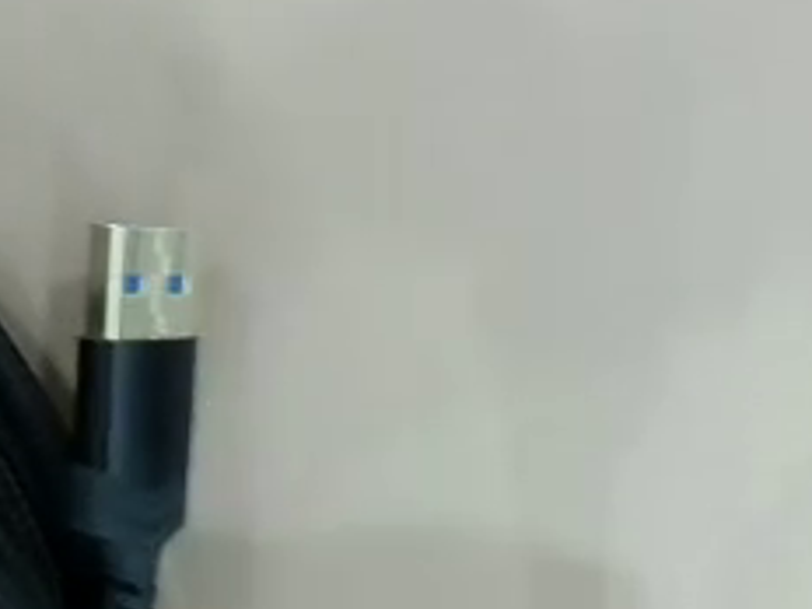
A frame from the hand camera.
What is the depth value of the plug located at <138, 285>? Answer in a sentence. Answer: Its depth is about 134 mm.
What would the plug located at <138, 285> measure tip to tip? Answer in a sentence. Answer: I'd put the plug located at <138, 285> at 37 mm.
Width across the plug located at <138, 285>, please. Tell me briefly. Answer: 12 mm
